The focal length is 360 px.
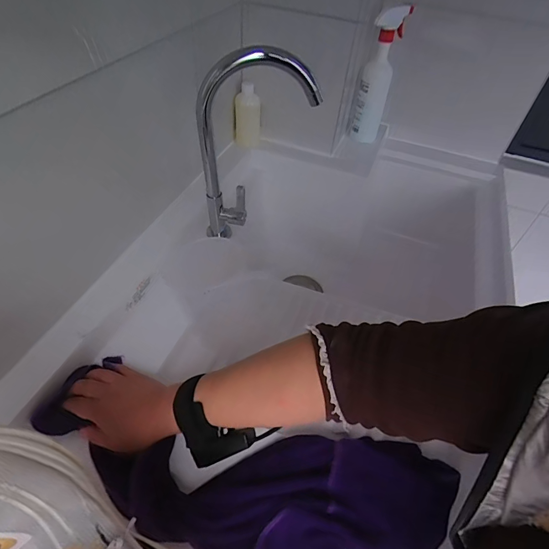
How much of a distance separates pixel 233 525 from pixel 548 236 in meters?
1.169

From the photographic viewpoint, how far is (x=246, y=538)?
0.370 m

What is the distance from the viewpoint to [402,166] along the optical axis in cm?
98.4

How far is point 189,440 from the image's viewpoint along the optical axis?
39.4cm

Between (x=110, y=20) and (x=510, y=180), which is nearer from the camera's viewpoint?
(x=110, y=20)

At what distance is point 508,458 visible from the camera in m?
0.199

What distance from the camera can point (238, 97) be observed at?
0.791 meters

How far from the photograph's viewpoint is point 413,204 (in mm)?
1009

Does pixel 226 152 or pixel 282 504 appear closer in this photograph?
pixel 282 504

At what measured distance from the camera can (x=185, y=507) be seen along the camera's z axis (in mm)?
373

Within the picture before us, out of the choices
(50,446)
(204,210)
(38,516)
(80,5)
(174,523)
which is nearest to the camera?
(38,516)

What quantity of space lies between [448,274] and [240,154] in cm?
73.9

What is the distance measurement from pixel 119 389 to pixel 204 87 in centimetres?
45.6

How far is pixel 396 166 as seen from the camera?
98.3 cm

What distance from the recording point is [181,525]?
36.5 centimetres

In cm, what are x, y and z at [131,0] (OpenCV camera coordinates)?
(-31.5, -60.4, 80.5)

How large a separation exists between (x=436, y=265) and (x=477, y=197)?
232 millimetres

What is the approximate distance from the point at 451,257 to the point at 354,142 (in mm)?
472

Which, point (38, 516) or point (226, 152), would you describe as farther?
point (226, 152)

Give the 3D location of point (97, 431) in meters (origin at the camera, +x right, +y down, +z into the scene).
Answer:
(-0.209, 0.184, 0.429)

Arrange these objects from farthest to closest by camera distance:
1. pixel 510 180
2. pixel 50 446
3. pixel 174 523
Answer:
pixel 510 180
pixel 174 523
pixel 50 446

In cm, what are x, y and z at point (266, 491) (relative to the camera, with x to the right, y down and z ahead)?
(-0.8, 23.8, 39.9)

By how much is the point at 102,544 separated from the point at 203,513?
0.149m
